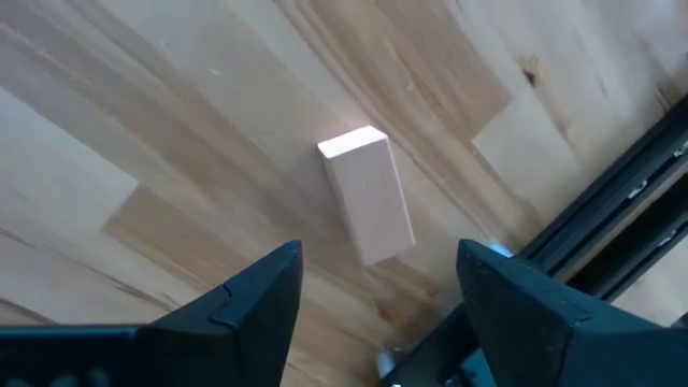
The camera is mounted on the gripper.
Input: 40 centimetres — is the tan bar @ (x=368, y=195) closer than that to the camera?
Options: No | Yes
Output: Yes
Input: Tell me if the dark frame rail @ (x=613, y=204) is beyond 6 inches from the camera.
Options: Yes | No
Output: Yes
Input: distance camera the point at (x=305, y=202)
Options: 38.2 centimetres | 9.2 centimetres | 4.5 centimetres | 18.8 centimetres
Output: 18.8 centimetres
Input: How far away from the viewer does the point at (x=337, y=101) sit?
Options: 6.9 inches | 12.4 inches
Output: 6.9 inches
